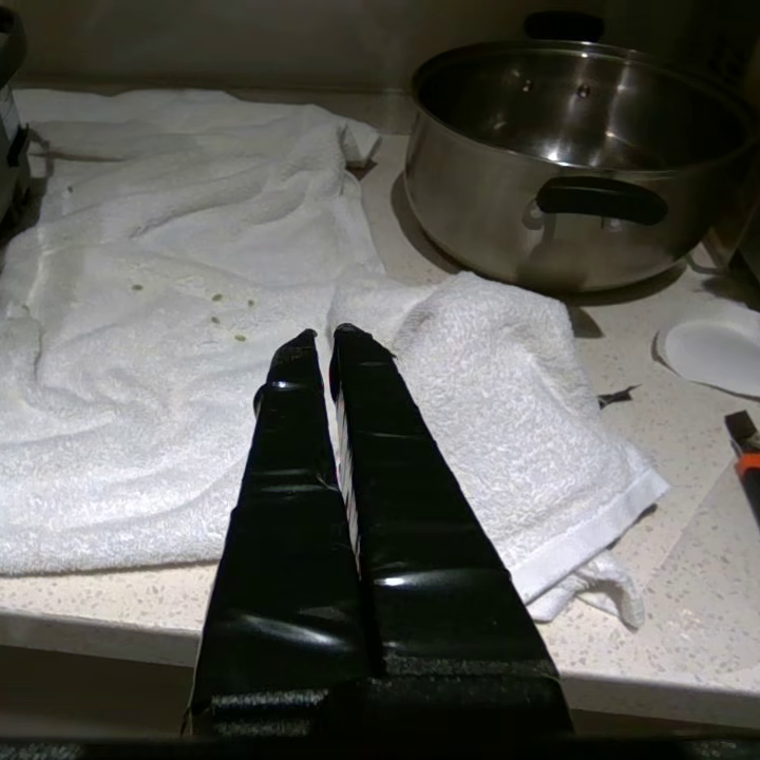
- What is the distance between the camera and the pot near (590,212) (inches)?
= 15.9
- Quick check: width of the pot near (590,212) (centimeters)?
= 22.5
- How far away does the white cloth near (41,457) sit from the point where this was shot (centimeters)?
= 39.1
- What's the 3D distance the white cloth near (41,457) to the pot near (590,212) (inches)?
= 14.0
